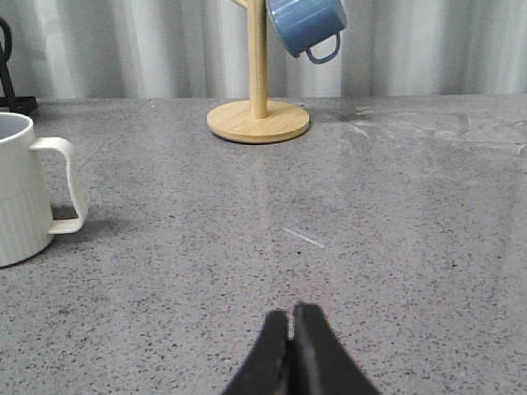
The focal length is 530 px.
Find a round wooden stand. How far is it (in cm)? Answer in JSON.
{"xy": [231, 122], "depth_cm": 63.8}
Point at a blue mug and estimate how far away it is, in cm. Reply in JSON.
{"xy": [307, 12], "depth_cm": 56.1}
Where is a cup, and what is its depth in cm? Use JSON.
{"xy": [2, 222], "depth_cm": 37.9}
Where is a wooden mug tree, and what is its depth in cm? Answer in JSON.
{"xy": [260, 119], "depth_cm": 64.8}
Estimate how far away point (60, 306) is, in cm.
35.3
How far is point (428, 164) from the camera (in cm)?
55.2
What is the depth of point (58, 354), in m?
0.313
